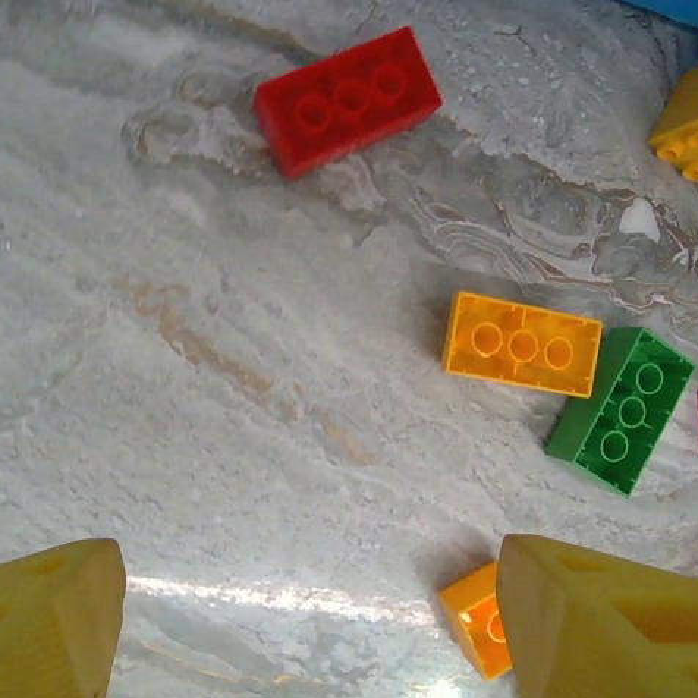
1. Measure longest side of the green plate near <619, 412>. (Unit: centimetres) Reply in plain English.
close to 6 centimeters
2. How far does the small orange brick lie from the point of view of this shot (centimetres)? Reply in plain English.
It's about 22 centimeters away.
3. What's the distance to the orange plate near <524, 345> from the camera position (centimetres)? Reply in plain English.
The orange plate near <524, 345> sits about 23 centimeters away.
